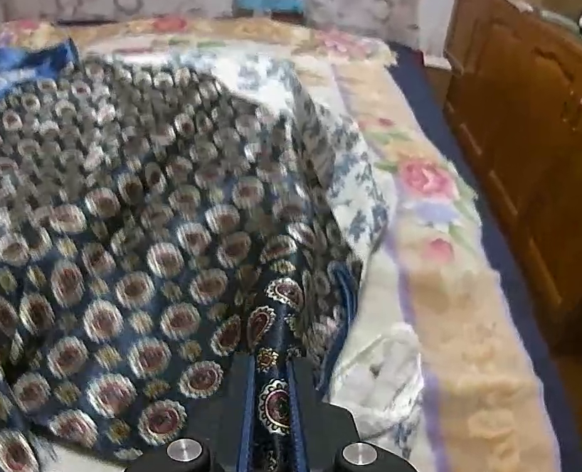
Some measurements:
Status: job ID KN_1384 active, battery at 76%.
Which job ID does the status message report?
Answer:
The job ID reported is KN_1384.
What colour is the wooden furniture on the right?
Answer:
Reddish brown.
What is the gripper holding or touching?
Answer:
It has a fold of the dark patterned fabric between its jaws.
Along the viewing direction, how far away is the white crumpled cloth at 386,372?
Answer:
15.6 in
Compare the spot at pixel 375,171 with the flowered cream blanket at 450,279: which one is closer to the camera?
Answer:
the flowered cream blanket at 450,279
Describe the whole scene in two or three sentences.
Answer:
A shiny dark garment with a repeating round pattern lies spread over a flowery bedspread, with white patterned fabric bunched up beside it. A piece of brown wooden furniture stands along the right side. The gripper's two jaws reach in from the bottom of the view.
